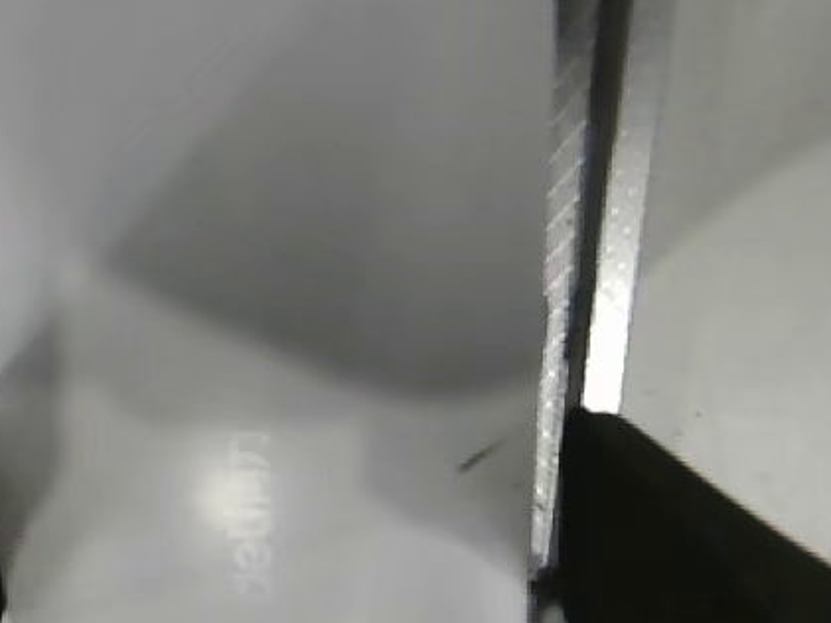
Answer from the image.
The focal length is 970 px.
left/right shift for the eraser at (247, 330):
Left 4 mm
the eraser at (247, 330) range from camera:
103 mm
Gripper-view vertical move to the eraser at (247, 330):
Up
